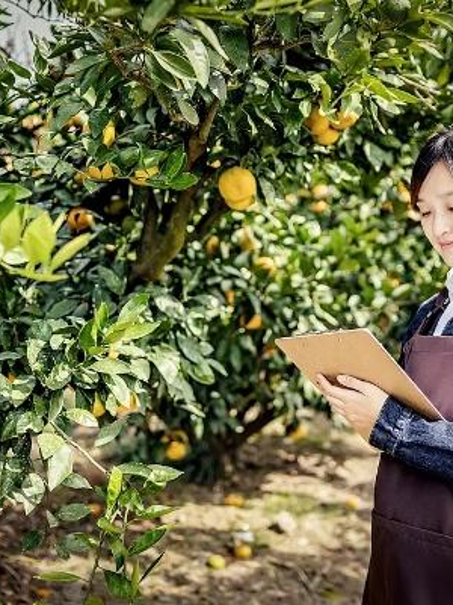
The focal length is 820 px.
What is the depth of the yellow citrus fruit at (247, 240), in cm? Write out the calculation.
Edge pixels: (248, 227), (248, 251)
Real size: about 9.4 cm
Size in the image = 251 - 227 = 24 px
Depth = focal length * real size / size in the image = 820 * 9.4 / 24 = 321.2 cm
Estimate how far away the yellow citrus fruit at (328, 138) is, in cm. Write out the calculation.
Edge pixels: (315, 142), (340, 132)
Real size: about 6.7 cm
Size in the image = sqrt((340 - 315)^2 + (142 - 132)^2) = 27 px
Depth = focal length * real size / size in the image = 820 * 6.7 / 27 = 203.5 cm
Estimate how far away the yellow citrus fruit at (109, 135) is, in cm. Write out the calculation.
Edge pixels: (110, 120), (110, 146)
Real size: about 6.0 cm
Size in the image = 146 - 120 = 26 px
Depth = focal length * real size / size in the image = 820 * 6.0 / 26 = 189.2 cm
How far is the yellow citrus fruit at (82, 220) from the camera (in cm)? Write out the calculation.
Edge pixels: (65, 220), (94, 220)
Real size: about 8.3 cm
Size in the image = 94 - 65 = 29 px
Depth = focal length * real size / size in the image = 820 * 8.3 / 29 = 234.7 cm
